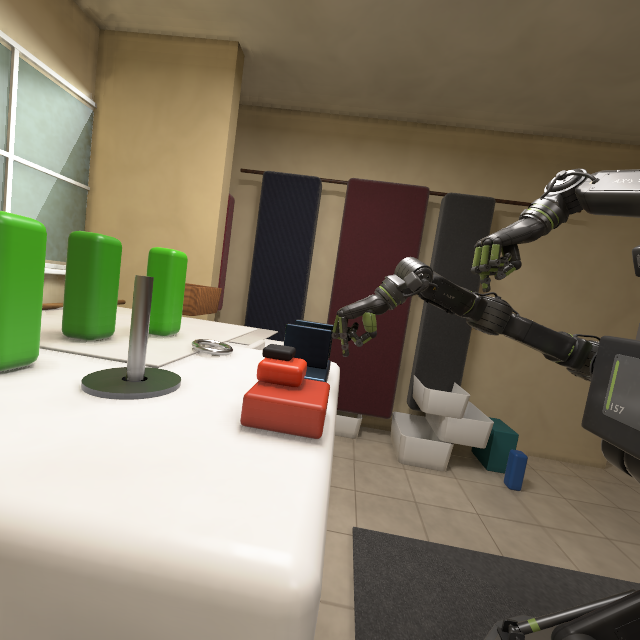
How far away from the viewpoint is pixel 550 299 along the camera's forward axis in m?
2.622

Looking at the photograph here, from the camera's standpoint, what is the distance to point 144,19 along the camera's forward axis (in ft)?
6.352

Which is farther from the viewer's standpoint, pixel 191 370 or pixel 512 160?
pixel 512 160

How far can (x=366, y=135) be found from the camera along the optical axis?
264.6cm

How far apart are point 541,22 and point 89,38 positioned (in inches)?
104.35

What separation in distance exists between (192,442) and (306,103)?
2.903m

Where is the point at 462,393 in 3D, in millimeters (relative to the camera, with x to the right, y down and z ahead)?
(1046, 540, 2302)

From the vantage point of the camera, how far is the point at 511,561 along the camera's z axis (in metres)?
1.482

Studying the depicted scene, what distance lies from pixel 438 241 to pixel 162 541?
2.557m

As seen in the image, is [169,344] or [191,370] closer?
[191,370]

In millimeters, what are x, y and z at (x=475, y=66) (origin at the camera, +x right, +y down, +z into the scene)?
(956, -1558, 1927)

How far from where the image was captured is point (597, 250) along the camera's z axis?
256.2 cm

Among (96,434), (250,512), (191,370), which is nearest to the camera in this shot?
(250,512)

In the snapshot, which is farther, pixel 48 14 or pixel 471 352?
pixel 471 352

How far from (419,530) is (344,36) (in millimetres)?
2795

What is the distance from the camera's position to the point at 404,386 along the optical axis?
278.0cm

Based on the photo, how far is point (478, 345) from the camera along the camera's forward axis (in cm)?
270.0

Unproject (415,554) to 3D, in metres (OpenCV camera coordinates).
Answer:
(0.439, 1.078, 1.441)

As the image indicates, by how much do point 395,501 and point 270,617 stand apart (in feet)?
6.190

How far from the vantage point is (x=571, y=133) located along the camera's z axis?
2.451 metres

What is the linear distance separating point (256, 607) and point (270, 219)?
2.534 metres

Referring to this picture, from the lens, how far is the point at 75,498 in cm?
27.1

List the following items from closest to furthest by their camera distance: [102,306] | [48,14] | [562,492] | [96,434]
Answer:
[96,434], [102,306], [48,14], [562,492]
